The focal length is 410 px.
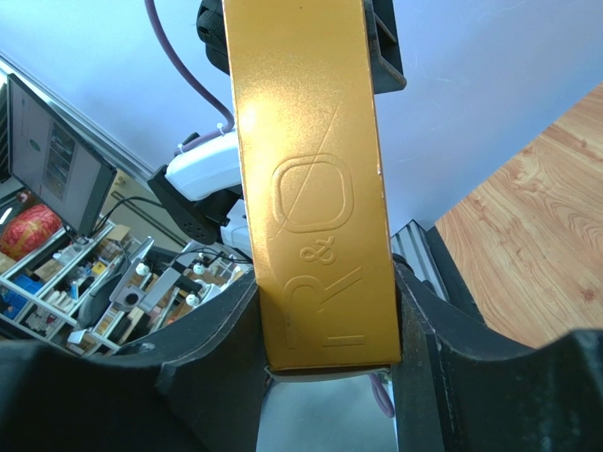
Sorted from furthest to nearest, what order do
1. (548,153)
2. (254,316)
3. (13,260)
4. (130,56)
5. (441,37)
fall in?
(13,260), (130,56), (441,37), (548,153), (254,316)

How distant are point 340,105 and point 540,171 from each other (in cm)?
61.9

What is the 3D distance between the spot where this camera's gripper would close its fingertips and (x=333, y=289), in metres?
0.03

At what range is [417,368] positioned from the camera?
89mm

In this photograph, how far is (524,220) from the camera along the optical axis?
574 mm

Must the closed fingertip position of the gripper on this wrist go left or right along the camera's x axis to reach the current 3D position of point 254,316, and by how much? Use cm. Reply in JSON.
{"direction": "left", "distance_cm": 2.2}

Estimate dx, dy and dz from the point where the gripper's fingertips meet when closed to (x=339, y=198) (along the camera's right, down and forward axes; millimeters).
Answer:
(2, -25, -31)

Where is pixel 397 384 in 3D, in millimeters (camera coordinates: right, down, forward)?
(28, 46, 117)

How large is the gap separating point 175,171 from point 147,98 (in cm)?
34.8

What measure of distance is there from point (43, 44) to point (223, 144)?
543mm

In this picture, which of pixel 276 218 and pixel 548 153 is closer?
pixel 276 218

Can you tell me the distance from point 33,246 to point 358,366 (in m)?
4.92

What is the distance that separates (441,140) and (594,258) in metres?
0.38

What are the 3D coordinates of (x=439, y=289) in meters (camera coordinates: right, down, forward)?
(0.217, 0.100, 0.623)

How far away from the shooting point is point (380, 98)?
73.4 cm

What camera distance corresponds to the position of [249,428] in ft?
0.36

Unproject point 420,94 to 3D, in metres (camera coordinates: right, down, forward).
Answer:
(0.217, -0.240, 0.723)

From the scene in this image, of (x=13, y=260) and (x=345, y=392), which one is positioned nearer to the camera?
(x=345, y=392)

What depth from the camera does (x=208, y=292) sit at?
1503 mm

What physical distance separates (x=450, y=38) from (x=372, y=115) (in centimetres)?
67.3

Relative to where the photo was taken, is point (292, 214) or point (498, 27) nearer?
point (292, 214)

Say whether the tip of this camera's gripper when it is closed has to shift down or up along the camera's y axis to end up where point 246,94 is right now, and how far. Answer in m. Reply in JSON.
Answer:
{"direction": "up", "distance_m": 0.056}

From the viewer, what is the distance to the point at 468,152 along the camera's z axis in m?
0.76

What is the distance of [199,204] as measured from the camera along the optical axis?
21.12 inches

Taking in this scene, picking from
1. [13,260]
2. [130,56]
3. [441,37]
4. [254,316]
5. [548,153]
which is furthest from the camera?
[13,260]

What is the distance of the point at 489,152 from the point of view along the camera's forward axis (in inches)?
29.59

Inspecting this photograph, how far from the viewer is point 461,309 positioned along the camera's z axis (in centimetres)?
56.1
